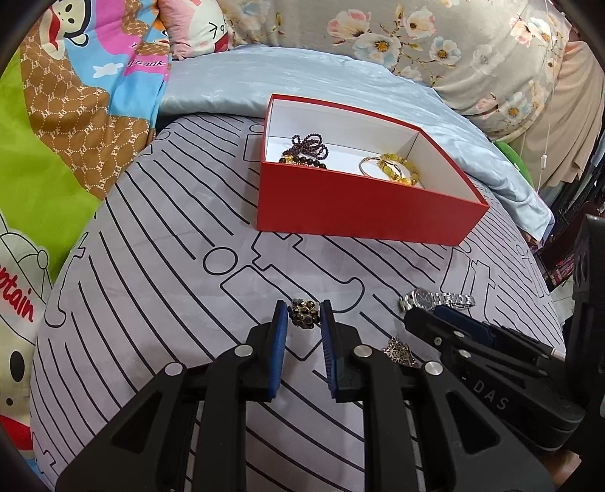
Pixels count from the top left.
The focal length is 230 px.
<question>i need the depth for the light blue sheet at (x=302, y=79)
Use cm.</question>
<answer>43.2 centimeters</answer>
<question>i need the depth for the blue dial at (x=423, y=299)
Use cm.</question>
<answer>17.4 centimeters</answer>
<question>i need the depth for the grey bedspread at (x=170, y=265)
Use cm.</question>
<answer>15.1 centimeters</answer>
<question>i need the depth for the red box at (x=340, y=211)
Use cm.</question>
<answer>17.6 centimeters</answer>
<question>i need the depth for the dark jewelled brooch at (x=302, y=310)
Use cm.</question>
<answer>12.5 centimeters</answer>
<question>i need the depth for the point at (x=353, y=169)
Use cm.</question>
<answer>27.7 centimeters</answer>
